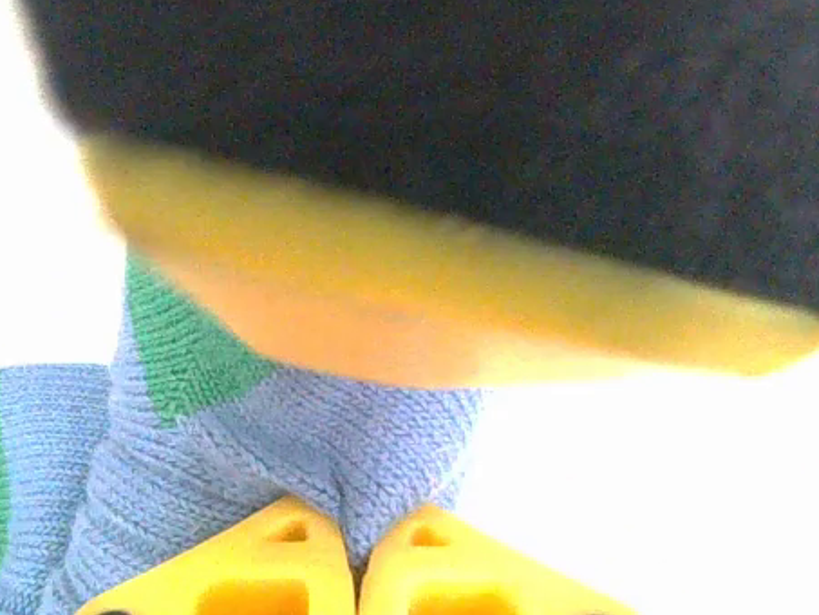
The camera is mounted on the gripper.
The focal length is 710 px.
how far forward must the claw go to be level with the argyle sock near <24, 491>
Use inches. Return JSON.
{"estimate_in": 0.6}
